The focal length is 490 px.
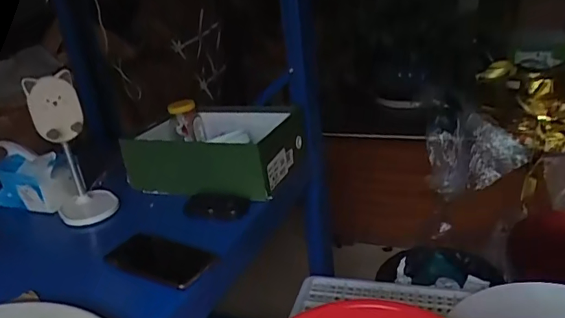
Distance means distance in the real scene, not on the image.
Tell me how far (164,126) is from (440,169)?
806 millimetres

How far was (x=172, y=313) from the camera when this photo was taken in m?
0.657

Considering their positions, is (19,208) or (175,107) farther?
(175,107)

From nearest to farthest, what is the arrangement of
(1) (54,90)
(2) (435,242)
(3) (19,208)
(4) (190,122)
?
(1) (54,90)
(3) (19,208)
(4) (190,122)
(2) (435,242)

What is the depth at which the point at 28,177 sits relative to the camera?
908 mm

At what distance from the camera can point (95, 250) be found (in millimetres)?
916

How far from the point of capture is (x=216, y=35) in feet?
6.922

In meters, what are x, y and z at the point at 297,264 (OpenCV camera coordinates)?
(0.043, 0.299, 1.384)

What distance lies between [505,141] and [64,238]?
1.066 meters

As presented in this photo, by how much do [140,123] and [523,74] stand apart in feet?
3.434

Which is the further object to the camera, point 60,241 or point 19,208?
point 19,208

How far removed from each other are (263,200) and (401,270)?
54.6 cm

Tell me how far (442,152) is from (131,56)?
1012mm

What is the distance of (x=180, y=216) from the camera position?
85.9cm

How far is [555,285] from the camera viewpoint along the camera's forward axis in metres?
0.874

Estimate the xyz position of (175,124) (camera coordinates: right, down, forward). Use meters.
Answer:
(-0.241, -0.077, 1.099)

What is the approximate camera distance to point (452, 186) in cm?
136.7

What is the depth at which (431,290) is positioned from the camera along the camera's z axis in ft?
3.073

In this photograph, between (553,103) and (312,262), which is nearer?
(553,103)

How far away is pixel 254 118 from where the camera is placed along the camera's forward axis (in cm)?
103.2

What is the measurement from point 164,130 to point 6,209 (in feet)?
1.171

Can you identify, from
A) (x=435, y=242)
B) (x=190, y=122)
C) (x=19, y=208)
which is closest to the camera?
(x=19, y=208)

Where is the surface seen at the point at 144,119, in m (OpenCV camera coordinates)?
(-0.400, -0.114, 1.418)
